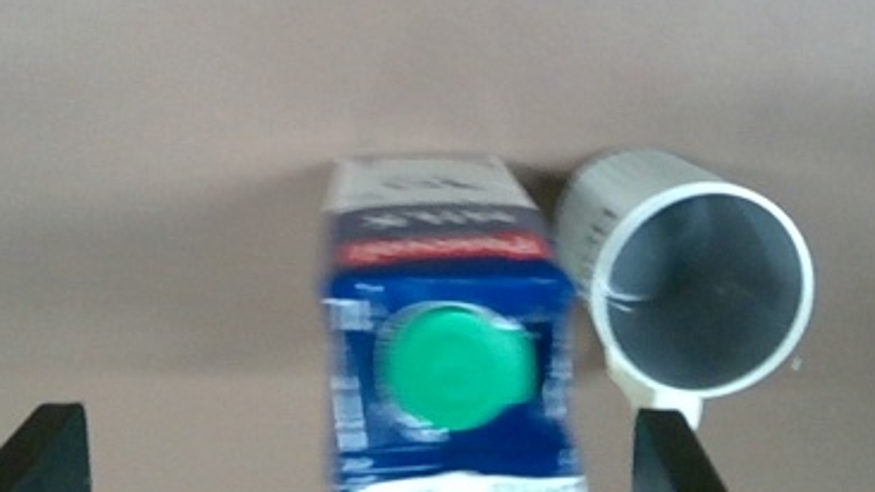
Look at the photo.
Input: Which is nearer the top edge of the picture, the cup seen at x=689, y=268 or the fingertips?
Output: The cup seen at x=689, y=268 is closer to the top edge than the fingertips.
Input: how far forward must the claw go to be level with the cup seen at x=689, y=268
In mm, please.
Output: 264 mm ahead.
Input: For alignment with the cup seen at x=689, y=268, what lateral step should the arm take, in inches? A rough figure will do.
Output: 5 in to the right or so.
